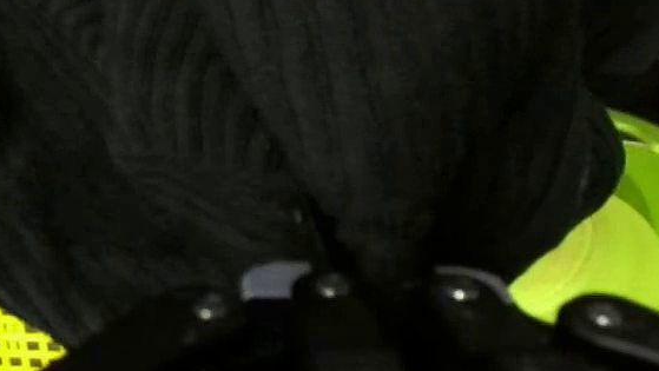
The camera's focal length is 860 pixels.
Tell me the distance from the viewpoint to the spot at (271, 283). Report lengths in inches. 5.6 in
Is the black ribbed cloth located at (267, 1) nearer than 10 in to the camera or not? Yes
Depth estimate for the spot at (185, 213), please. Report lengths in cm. 17.1 cm
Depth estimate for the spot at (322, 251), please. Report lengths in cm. 14.8 cm
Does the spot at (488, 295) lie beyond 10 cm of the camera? Yes
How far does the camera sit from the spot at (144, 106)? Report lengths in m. 0.168 m
